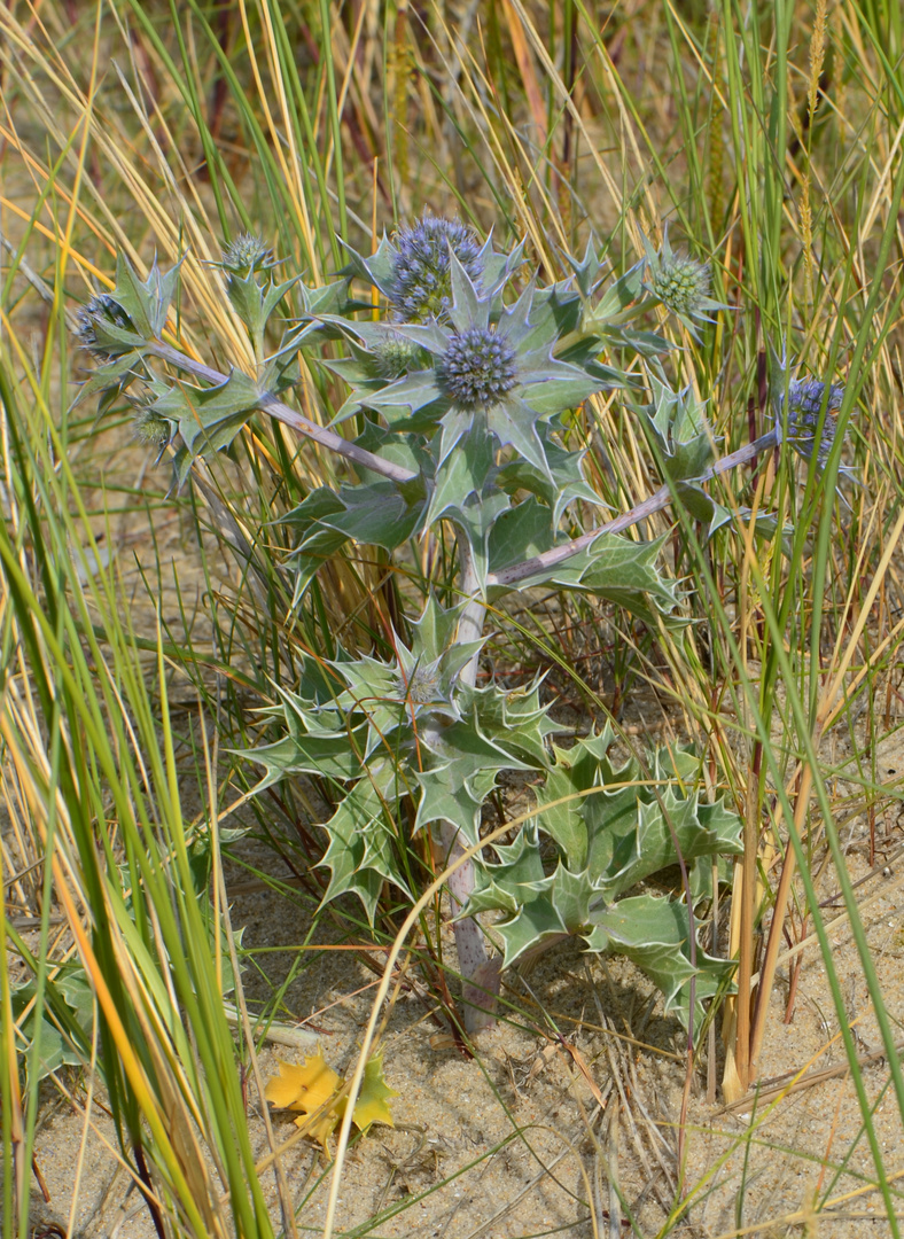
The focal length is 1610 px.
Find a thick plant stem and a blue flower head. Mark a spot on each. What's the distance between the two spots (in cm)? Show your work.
Thick plant stem: at (451, 840), depth ≈ 65.8 cm
Blue flower head: at (805, 412), depth ≈ 62.6 cm
Gap in the image plane ≈ 22.0 cm
Depth gap = 65.8 - 62.6 = 3.2 cm
Total distance = √(gap in the image plane² + depth gap²) = √(22.0² + 3.2²) = 22.2 cm
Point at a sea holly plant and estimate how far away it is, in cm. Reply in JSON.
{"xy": [507, 521], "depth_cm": 63.1}
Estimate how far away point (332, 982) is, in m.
0.71
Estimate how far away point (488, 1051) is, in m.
0.67
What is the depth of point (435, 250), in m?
0.60
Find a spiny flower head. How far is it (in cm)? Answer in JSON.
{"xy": [486, 373], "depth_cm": 56.2}
